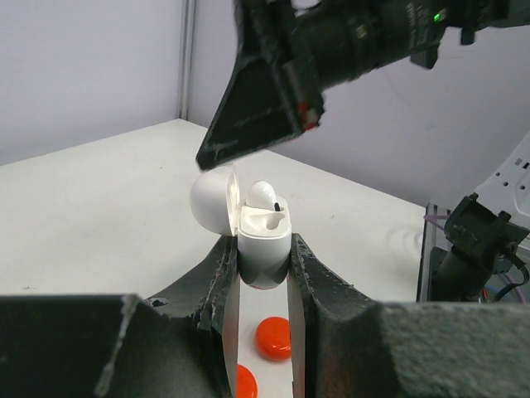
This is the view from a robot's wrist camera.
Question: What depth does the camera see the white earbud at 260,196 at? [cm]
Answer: The camera is 13.7 centimeters from the white earbud at 260,196.

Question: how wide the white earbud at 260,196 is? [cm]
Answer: Maybe 1.2 centimeters.

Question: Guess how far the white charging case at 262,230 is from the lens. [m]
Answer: The white charging case at 262,230 sits about 0.119 meters away.

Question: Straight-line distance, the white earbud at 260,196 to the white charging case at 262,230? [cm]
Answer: ~2.2 centimeters

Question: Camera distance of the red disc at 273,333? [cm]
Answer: It's about 34.9 centimeters away.

